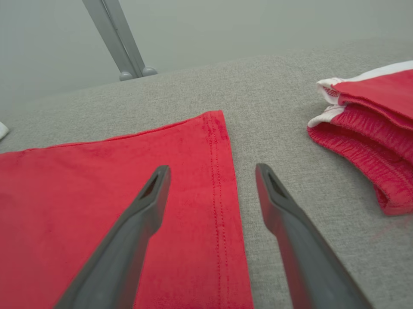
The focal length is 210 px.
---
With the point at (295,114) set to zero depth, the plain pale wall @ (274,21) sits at 298mm.
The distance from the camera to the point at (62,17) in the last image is 473mm.
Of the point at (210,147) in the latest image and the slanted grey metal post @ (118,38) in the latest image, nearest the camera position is the point at (210,147) in the latest image.
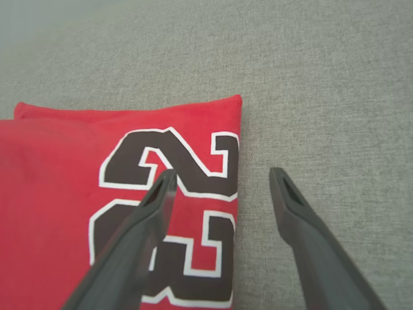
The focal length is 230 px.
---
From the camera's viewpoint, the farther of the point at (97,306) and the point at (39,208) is the point at (39,208).
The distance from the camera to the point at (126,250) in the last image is 69mm.
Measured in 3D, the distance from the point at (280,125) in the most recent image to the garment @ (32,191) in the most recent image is 173mm.
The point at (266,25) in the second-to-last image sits 508mm from the camera.
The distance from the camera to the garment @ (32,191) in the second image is 158mm.
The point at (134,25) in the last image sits 261mm from the camera.
